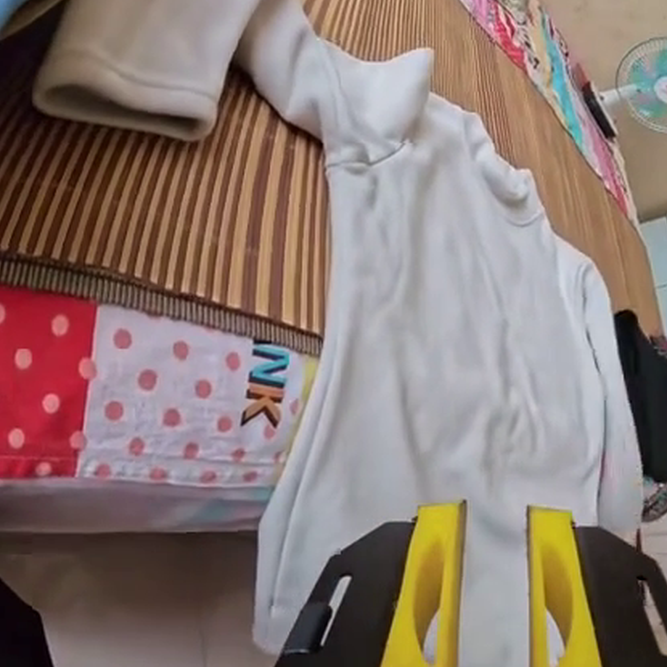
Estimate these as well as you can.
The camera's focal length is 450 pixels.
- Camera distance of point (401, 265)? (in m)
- 0.353 metres
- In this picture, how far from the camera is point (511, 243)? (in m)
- 0.579 metres
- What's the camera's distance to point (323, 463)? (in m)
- 0.293 metres
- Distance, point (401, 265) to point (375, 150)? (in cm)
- 10.8 centimetres
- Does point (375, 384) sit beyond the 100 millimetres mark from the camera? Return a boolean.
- true
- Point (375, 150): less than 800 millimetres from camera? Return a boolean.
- true
